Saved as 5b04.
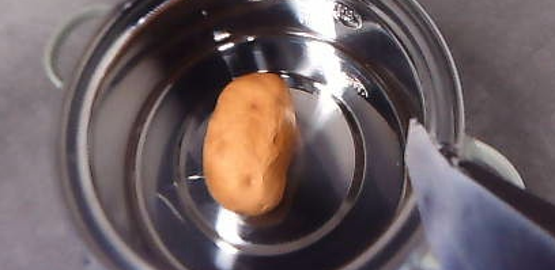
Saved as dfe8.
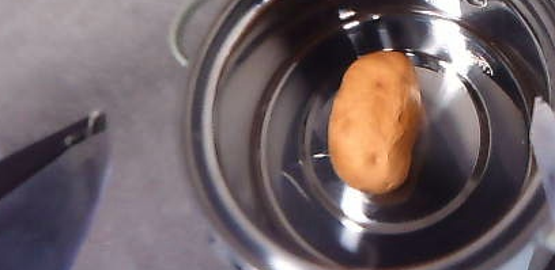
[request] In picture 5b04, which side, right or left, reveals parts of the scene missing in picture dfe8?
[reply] right
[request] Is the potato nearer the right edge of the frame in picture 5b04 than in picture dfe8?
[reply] no
